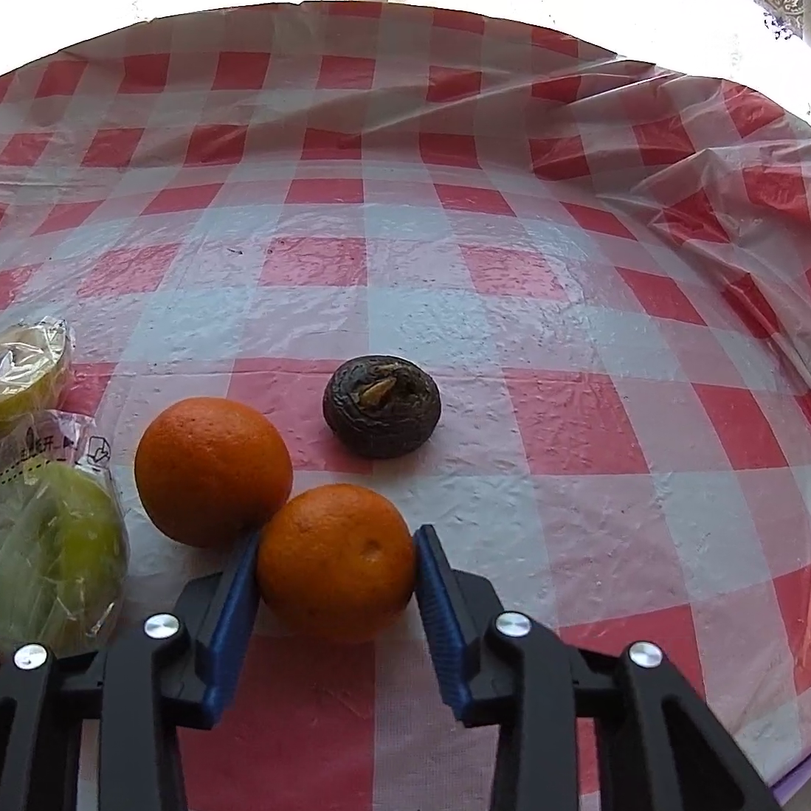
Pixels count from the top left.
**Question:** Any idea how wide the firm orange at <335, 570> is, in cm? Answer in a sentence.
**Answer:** To grasp the firm orange at <335, 570>, the gripper must open about 3.8 cm.

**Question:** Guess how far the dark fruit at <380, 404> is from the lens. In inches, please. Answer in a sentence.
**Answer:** The dark fruit at <380, 404> has a depth from the camera of 5.7 in.

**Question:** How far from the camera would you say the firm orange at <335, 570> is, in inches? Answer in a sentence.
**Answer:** The camera is separated from the firm orange at <335, 570> by 3.9 in.

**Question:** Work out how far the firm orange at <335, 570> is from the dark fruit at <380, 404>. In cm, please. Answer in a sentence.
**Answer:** The dark fruit at <380, 404> lies at a distance from the firm orange at <335, 570> of about 6.3 cm.

